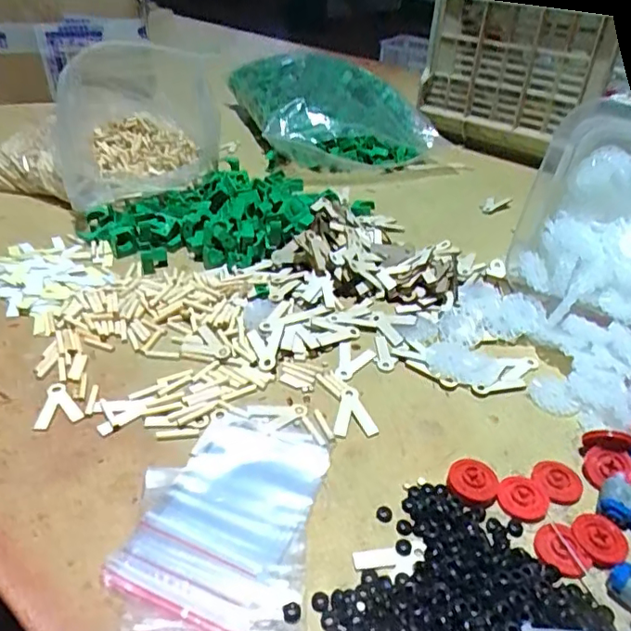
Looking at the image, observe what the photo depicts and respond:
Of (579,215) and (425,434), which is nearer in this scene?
(425,434)

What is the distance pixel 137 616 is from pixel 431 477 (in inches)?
7.80

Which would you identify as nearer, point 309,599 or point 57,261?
point 309,599

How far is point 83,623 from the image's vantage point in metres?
0.289

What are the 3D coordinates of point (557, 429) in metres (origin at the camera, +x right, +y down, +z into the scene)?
(0.184, 0.087, 0.417)

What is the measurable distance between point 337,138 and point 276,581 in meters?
0.580

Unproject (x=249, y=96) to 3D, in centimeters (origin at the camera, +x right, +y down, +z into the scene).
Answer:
(-10.1, -33.3, 82.9)

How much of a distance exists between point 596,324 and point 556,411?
9.6cm

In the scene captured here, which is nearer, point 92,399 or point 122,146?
point 92,399

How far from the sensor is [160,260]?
1.851 ft

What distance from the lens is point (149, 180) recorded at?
2.033 feet

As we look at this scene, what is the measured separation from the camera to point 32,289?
512mm

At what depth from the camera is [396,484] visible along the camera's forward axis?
36.8cm

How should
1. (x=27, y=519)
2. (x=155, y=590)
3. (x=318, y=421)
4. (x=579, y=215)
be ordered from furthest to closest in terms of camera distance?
(x=579, y=215) → (x=318, y=421) → (x=27, y=519) → (x=155, y=590)

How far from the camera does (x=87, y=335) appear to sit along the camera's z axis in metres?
0.468

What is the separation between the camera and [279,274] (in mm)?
545

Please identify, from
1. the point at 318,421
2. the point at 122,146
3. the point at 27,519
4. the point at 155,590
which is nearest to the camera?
the point at 155,590

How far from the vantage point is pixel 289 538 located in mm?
331

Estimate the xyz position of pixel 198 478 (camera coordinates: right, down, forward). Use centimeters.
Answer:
(-7.8, 10.8, 36.2)

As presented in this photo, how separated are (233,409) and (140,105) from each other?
0.496 metres

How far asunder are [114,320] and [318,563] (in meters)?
0.278

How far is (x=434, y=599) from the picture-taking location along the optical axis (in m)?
0.296

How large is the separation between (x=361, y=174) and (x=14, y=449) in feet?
1.848
